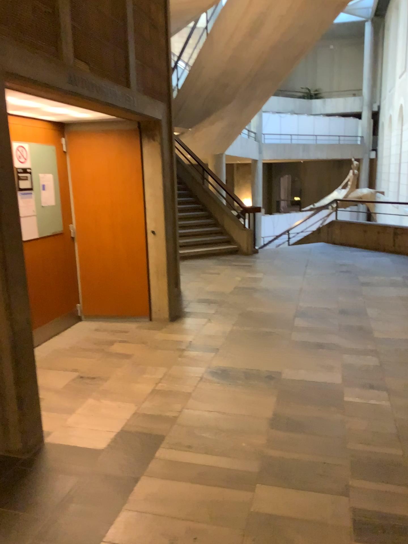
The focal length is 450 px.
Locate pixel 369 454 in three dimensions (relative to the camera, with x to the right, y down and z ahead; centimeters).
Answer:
(91, 103, 247)

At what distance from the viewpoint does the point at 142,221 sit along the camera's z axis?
4.71 m

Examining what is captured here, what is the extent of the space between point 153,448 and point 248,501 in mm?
674

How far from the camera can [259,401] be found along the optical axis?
3088 millimetres

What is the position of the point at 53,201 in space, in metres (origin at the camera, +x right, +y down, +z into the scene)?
(-1.49, -0.64, 4.49)

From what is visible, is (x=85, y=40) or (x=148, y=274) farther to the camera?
(x=148, y=274)

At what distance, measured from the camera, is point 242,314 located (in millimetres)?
4914

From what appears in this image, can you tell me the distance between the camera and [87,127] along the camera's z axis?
177 inches

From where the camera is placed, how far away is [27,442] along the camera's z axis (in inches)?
101

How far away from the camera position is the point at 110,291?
16.1 feet

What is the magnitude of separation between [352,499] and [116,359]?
2262mm

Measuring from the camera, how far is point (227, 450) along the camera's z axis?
255cm

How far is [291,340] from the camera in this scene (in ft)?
13.7

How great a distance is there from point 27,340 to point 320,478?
1.73 m

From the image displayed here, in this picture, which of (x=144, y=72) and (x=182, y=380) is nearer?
(x=182, y=380)

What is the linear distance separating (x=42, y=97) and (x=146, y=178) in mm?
1639

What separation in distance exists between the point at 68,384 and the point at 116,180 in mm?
2167

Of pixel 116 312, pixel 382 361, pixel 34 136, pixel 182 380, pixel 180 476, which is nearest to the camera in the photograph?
pixel 180 476

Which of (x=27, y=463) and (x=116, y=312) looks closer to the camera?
(x=27, y=463)

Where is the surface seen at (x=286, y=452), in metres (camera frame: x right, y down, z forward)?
(0.47, 1.04, 2.52)

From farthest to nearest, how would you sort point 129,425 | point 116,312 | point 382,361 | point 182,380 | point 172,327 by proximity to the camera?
point 116,312, point 172,327, point 382,361, point 182,380, point 129,425

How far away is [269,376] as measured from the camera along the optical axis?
3.47 meters

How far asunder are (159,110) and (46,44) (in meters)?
1.46
